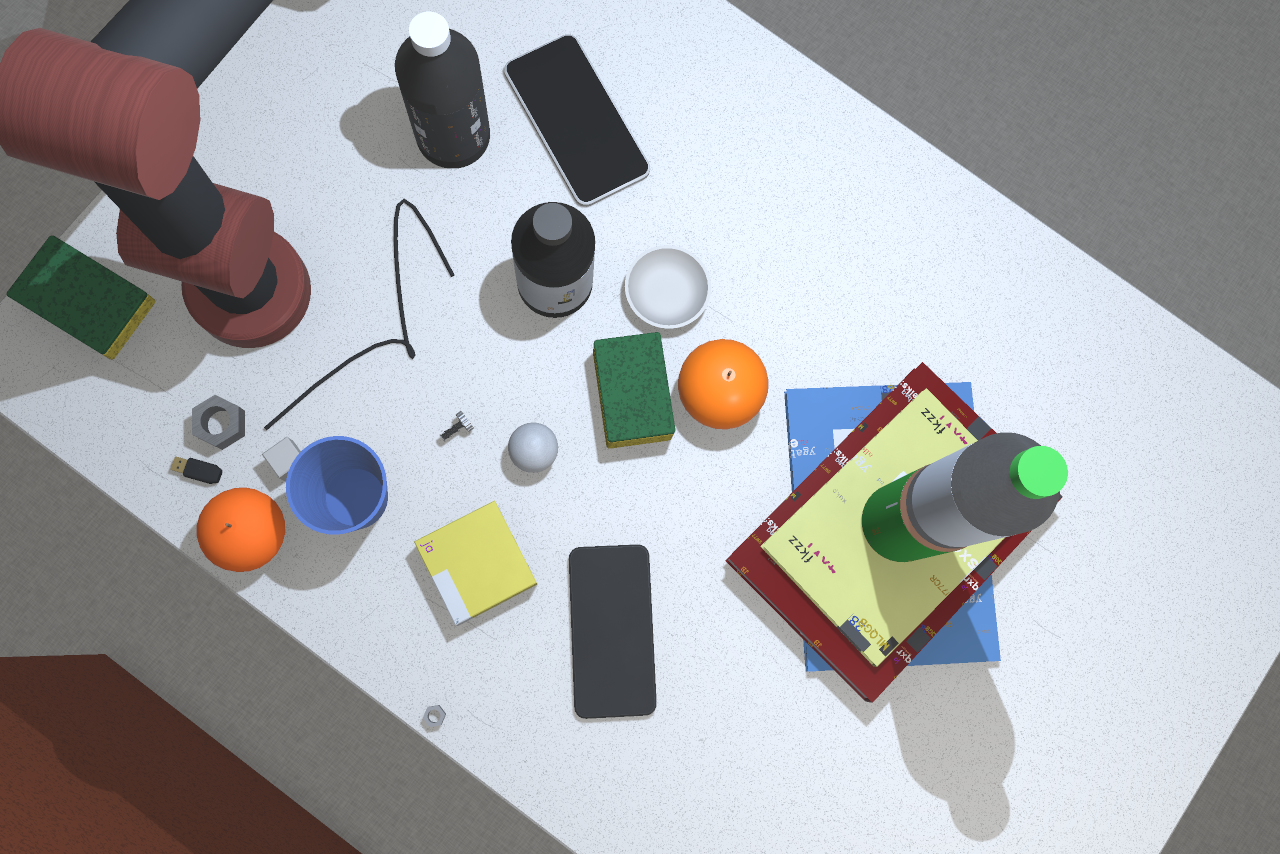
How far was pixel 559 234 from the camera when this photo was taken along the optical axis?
0.880m

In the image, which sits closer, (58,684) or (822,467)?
(822,467)

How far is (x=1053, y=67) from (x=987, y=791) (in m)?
1.574

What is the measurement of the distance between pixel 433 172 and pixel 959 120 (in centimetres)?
133.7

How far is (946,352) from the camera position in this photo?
3.408ft

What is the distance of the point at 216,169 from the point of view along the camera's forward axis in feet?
3.376

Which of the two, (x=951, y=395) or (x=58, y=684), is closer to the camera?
(x=951, y=395)

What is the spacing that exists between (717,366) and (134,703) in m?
1.196

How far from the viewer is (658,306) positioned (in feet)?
3.367

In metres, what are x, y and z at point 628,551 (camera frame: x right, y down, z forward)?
(-0.010, 0.106, 0.981)

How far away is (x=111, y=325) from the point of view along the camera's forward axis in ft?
3.187

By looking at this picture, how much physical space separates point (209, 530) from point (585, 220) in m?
0.388

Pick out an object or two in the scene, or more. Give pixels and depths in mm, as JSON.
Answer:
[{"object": "nut", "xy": [441, 715], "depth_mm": 946}, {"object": "bottle", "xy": [986, 491], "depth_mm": 705}]

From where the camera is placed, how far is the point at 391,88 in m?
1.053

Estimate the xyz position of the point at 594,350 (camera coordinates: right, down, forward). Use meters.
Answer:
(-0.039, -0.066, 0.987)

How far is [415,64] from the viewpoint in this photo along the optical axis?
896 mm

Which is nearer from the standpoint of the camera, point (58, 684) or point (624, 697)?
point (624, 697)

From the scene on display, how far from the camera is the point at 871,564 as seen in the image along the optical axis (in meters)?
0.951
